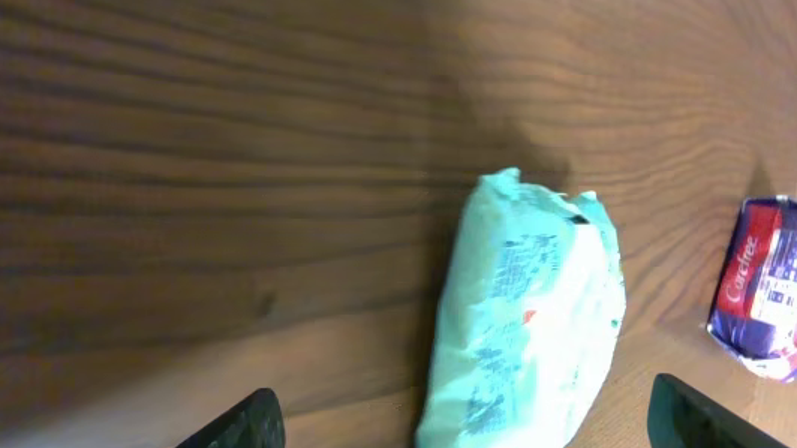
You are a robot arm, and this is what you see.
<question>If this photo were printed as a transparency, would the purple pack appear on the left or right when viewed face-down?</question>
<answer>Left</answer>
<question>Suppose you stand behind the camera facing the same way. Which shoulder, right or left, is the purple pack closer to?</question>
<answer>Right</answer>
